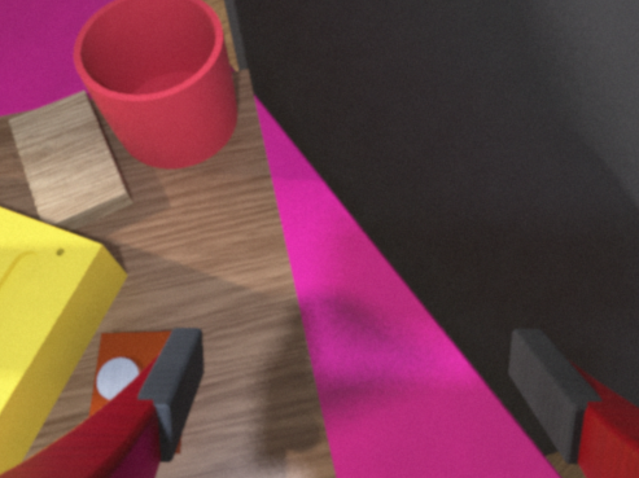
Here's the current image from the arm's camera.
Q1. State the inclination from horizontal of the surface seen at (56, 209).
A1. 0°

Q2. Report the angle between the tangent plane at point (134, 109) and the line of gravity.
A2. 0°

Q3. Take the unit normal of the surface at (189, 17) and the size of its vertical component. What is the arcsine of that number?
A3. 0°

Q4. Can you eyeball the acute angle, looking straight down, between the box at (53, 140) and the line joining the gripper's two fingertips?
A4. 63°

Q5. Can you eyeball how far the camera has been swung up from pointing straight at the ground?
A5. 26°

